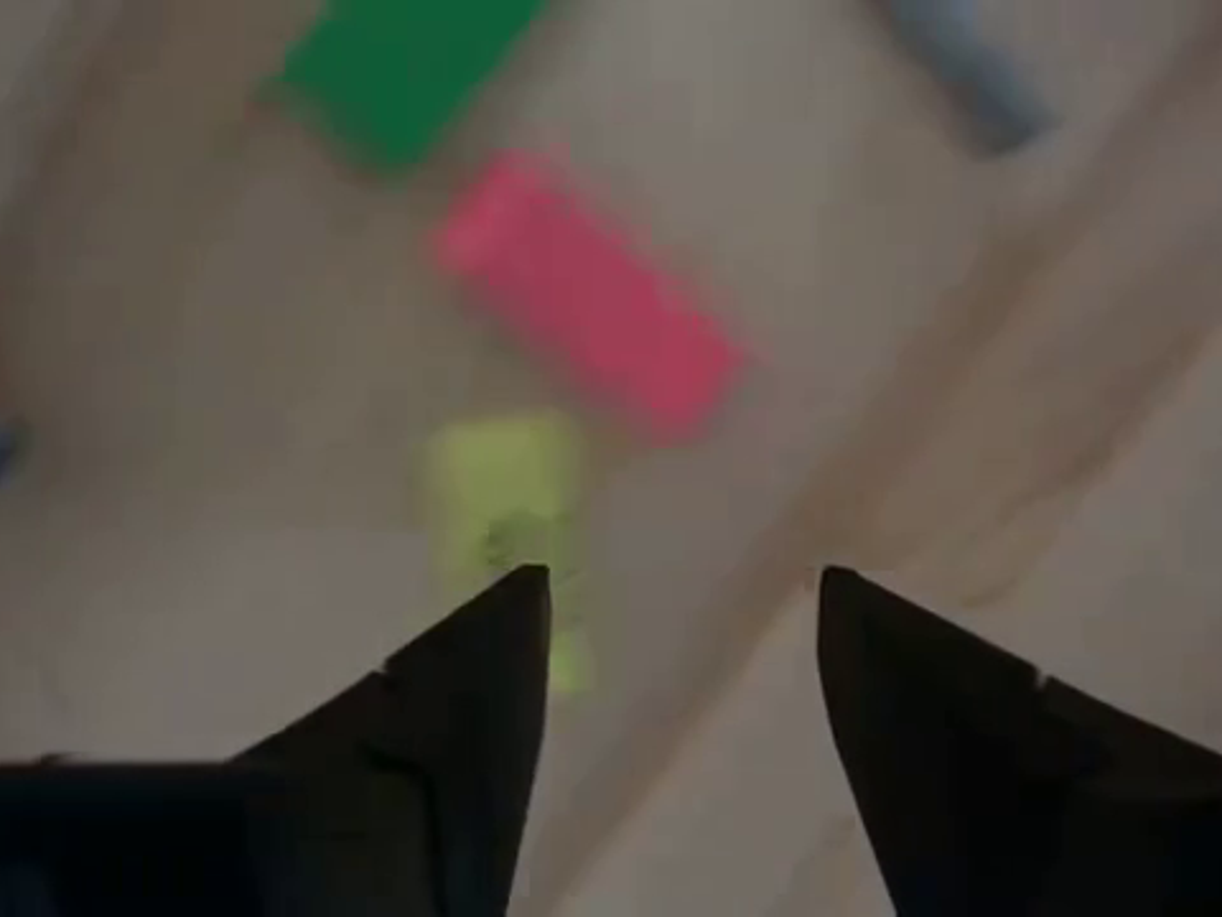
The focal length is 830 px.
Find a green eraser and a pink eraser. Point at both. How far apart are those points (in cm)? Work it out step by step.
Green eraser: at (388, 67), depth ≈ 11.2 cm
Pink eraser: at (596, 309), depth ≈ 12.9 cm
Gap in the image plane ≈ 4.1 cm
Depth gap = 12.9 − 11.2 = 1.7 cm
Straight-line distance = √(gap in the image plane² + depth gap²) = √(4.1² + 1.7²) = 4.4 cm
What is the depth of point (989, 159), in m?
0.145
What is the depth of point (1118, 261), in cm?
16.0
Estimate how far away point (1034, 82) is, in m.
0.143
